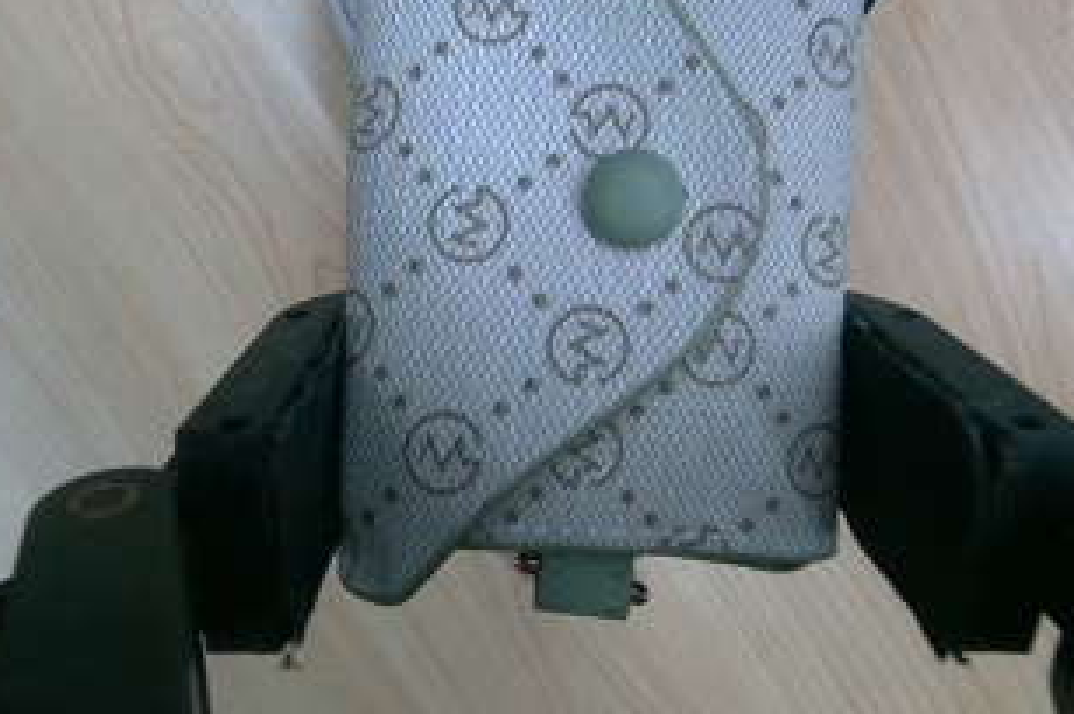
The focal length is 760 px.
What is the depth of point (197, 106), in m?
0.216
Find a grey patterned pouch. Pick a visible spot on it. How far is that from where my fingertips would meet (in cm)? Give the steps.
Where the fingertips would meet: pixel (586, 352), depth: about 11.2 cm
Grey patterned pouch: pixel (606, 61), depth: about 7.8 cm
Ahead = object depth - fingertip depth = 7.8 - 11.2 = -3.4 cm
Right of the fingertips: about -0.1 cm
Down from the fingertips: about -3.2 cm
Distance = sqrt(ahead^2 + right^2 + down^2) = sqrt((-3.4)^2 + (-0.1)^2 + (-3.2)^2) = 4.7 cm
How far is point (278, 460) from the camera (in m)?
0.067
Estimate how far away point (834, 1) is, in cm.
8.3
